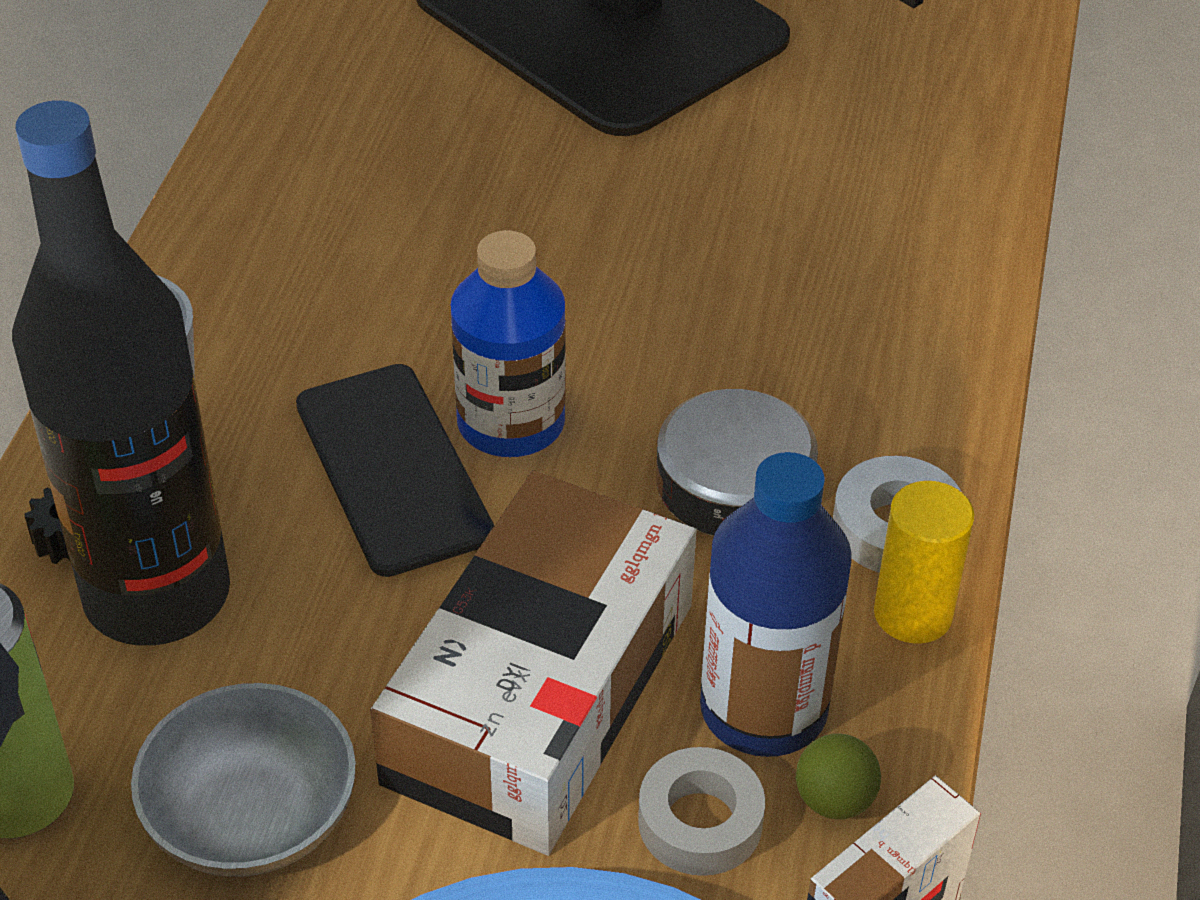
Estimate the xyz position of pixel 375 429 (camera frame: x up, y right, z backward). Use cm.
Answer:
(1.1, -12.3, -116.0)

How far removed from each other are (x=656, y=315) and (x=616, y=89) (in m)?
0.203

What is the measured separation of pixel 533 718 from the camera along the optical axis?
0.963 meters

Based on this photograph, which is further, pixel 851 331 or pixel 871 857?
pixel 851 331

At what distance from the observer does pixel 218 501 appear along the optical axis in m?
1.134

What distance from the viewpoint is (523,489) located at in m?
1.059

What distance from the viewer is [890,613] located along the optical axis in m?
1.065

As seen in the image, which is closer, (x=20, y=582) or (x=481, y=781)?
(x=481, y=781)

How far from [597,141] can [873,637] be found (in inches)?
16.59

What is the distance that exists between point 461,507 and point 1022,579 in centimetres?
128.3

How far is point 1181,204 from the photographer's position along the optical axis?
2.716 meters

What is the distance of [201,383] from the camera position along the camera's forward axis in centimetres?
119.5

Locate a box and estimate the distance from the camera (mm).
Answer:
(534, 661), 985 mm

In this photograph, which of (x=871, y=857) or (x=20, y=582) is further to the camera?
(x=20, y=582)

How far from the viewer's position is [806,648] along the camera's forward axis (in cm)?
96.7

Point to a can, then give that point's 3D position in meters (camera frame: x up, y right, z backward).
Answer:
(723, 452), at (-0.001, 0.065, -1.115)

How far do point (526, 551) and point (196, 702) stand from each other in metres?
0.173

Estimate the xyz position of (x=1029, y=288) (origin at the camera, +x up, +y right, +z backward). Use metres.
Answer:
(0.096, 0.255, -1.257)

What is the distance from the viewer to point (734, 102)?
1.376m
